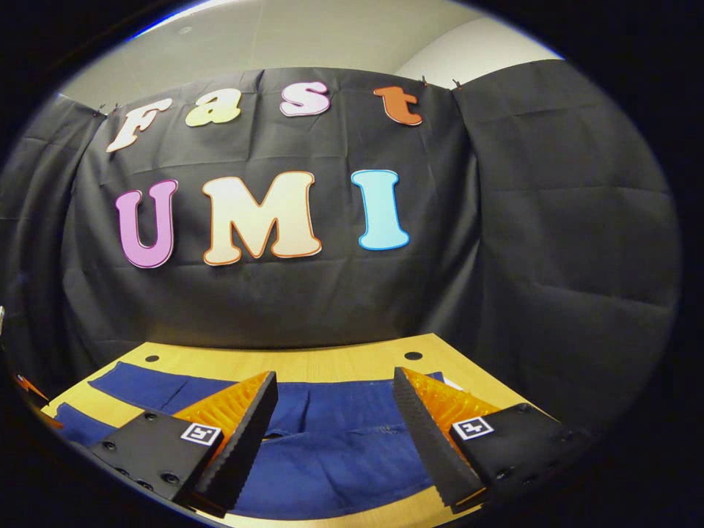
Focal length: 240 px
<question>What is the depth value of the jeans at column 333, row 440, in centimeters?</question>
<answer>I'd estimate 31.0 centimeters.</answer>
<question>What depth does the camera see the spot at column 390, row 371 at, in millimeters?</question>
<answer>The spot at column 390, row 371 sits about 562 millimeters away.</answer>
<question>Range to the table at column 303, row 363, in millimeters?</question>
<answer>626 millimeters, roughly.</answer>
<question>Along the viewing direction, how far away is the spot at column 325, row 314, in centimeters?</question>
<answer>Roughly 78.2 centimeters from the viewpoint.</answer>
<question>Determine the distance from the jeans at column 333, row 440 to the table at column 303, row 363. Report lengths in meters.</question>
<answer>Somewhere around 0.336 meters.</answer>
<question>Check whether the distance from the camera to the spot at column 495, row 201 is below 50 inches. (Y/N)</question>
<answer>Y.</answer>
